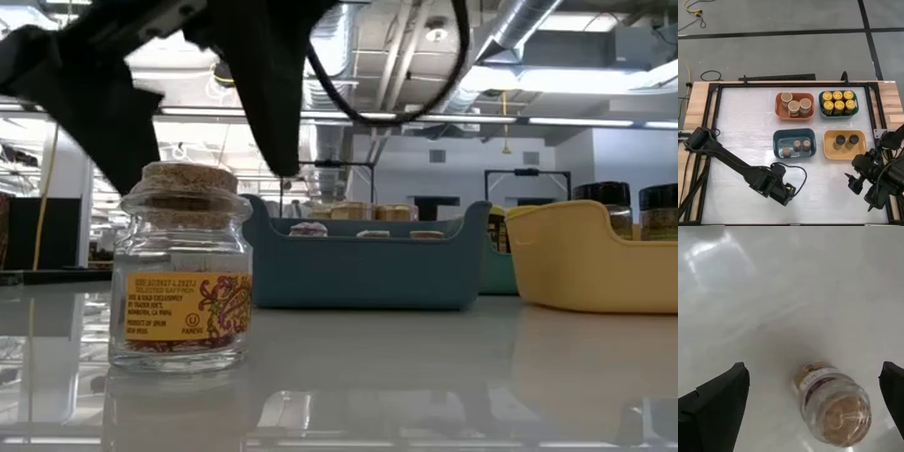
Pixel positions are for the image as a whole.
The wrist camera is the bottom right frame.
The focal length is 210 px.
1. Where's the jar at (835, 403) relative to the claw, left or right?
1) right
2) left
1
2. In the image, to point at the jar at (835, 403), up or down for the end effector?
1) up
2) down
2
